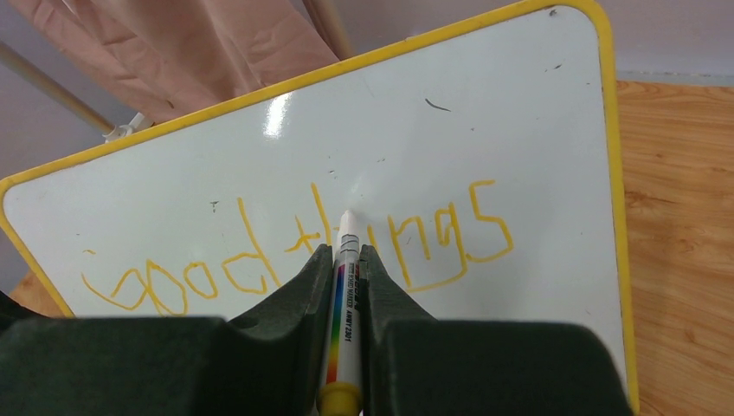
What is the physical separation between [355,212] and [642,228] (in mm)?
281

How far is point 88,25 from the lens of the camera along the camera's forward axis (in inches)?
12.49

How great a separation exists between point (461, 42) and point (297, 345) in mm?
155

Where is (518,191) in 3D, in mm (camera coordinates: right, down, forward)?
(80, -7, 191)

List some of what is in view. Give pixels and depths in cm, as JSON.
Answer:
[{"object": "marker", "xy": [344, 303], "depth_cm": 10.3}]

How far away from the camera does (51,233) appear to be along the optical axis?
0.228 meters

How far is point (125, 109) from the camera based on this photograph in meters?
0.636

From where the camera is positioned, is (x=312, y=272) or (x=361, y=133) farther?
(x=361, y=133)

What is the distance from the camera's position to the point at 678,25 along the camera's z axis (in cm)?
36.3

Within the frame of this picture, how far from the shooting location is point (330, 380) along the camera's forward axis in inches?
3.09

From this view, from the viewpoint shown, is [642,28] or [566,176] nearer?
[566,176]

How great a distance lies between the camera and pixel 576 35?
16.4 centimetres

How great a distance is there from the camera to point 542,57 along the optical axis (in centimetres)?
16.8

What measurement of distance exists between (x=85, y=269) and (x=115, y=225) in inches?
1.69

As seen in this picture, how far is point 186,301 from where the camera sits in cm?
23.9

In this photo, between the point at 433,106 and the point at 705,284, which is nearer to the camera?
the point at 433,106

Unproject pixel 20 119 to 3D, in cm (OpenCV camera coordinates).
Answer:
(-50.6, -12.7, 54.3)

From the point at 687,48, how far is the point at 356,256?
451 mm
